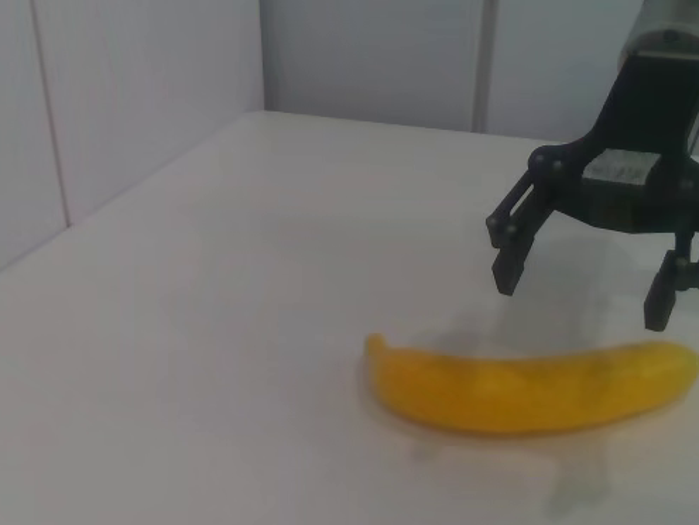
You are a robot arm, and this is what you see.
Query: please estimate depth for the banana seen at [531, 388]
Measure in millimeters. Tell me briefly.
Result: It's 431 mm away.
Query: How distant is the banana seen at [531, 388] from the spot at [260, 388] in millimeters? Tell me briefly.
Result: roughly 147 mm
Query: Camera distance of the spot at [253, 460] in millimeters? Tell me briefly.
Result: That's 422 mm.
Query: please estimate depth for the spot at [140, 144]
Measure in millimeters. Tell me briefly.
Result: The spot at [140, 144] sits about 719 mm away.
